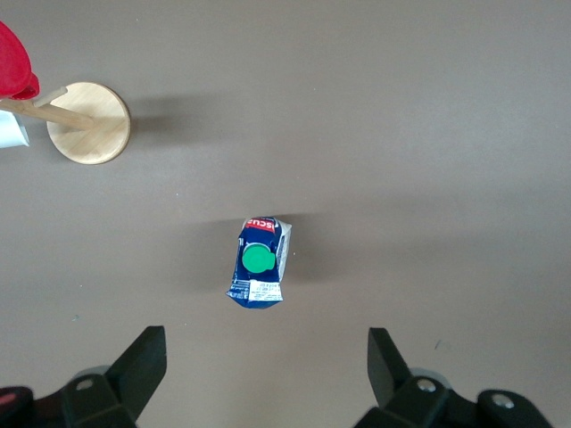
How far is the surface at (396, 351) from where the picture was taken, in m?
About 0.128 meters.
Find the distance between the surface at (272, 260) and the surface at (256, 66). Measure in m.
About 0.325 meters.
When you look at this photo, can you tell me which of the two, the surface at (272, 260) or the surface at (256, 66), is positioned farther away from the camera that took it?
The surface at (256, 66).
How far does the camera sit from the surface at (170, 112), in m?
About 0.546 meters.
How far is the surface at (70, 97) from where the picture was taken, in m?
About 0.529 meters.
